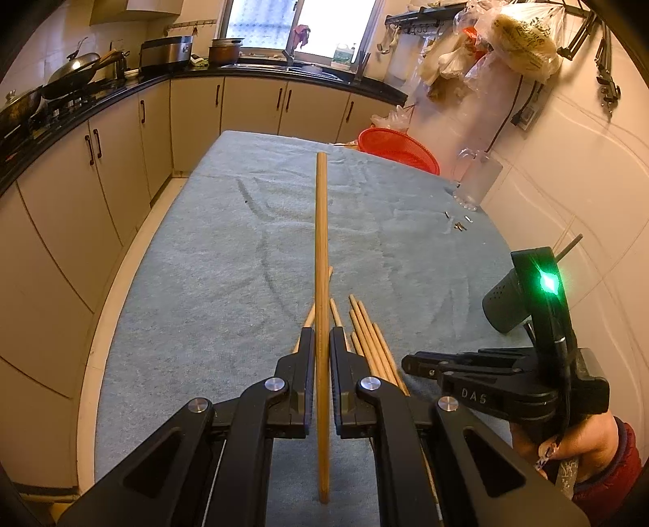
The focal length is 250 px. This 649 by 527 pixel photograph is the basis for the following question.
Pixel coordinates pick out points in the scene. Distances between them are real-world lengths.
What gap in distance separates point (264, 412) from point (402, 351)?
0.708 ft

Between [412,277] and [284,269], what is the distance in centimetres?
17.3

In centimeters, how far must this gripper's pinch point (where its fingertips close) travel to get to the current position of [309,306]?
12.7

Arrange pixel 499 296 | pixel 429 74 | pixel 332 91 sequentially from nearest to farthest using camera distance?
1. pixel 499 296
2. pixel 429 74
3. pixel 332 91

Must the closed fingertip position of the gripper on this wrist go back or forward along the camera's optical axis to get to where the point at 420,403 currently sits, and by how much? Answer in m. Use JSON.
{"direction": "back", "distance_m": 0.061}

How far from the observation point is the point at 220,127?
126.3cm

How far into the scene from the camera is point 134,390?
150 millimetres

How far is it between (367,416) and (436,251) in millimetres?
368

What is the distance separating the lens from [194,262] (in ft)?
0.830

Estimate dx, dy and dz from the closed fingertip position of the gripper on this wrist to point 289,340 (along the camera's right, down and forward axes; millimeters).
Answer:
(-31, 31, 97)

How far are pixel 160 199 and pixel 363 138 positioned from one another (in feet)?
4.150

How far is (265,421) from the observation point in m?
0.063

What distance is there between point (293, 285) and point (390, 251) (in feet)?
0.515

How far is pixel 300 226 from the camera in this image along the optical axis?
334 mm

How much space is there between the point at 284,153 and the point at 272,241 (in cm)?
26.6

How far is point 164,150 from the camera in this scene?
47.58 inches

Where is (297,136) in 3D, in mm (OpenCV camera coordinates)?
(-152, -827, 1383)

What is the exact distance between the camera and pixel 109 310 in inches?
31.39

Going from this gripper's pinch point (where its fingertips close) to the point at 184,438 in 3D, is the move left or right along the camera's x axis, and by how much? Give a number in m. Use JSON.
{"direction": "left", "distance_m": 0.038}

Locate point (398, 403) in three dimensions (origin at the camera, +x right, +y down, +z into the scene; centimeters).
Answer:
(2.4, 4.1, 6.7)

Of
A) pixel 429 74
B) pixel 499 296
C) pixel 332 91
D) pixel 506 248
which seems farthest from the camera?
pixel 332 91

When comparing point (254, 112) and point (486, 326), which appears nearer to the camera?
point (486, 326)

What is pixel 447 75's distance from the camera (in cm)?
69.4

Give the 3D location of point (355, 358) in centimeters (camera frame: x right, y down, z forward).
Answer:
(1.4, 3.5, 9.4)

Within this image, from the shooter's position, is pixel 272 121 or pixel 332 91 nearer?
pixel 332 91

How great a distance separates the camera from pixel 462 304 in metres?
0.319

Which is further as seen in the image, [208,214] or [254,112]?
[254,112]
